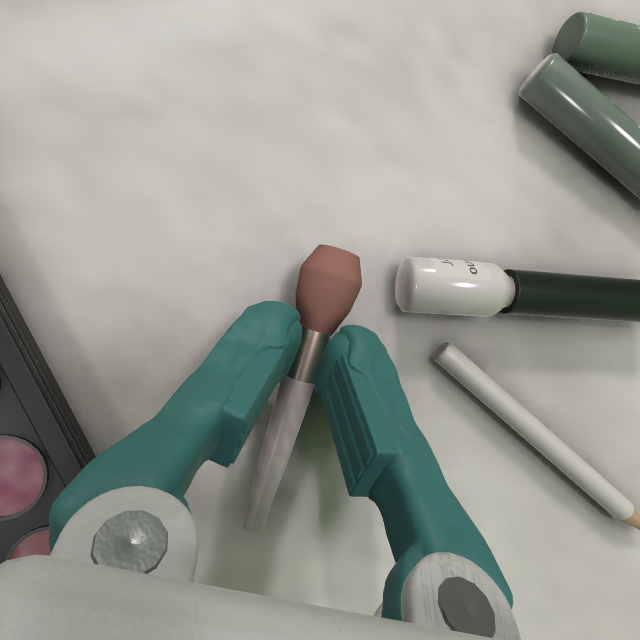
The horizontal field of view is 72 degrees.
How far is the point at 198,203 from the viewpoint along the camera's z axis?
0.436ft

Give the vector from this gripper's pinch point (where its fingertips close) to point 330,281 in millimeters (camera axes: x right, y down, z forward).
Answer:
(6, -17, -9)

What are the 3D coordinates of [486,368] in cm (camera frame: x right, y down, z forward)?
(5.7, 1.7, 14.9)

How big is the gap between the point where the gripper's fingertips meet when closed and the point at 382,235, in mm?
47

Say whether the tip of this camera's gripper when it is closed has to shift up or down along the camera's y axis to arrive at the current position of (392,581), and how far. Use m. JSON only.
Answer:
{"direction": "down", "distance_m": 0.038}

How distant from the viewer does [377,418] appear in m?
0.095

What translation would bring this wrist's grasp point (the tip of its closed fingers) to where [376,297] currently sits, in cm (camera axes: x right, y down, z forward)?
(2.2, -1.4, 2.0)

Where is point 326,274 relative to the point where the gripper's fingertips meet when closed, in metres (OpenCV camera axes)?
(0.005, -0.019, -0.009)

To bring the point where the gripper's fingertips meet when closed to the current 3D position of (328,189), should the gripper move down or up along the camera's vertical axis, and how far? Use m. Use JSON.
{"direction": "up", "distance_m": 0.049}

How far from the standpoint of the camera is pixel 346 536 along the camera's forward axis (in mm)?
140

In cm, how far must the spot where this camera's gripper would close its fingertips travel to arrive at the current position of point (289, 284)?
2.4

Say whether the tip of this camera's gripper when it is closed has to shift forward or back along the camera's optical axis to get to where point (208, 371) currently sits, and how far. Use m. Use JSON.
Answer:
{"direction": "back", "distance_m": 0.031}

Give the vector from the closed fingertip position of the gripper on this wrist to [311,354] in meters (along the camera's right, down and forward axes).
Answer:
(0.001, 0.002, -0.005)

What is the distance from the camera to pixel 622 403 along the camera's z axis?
0.158 meters

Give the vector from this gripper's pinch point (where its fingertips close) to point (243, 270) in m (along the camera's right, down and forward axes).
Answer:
(-0.020, -0.022, 0.012)

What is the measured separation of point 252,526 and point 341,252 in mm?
78

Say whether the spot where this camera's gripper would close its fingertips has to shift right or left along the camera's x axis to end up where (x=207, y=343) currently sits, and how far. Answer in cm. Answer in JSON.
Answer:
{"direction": "left", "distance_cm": 3.1}

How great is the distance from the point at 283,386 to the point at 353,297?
3.1 cm

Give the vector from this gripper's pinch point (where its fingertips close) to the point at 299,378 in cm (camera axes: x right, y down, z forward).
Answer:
(-0.2, 0.9, -0.5)
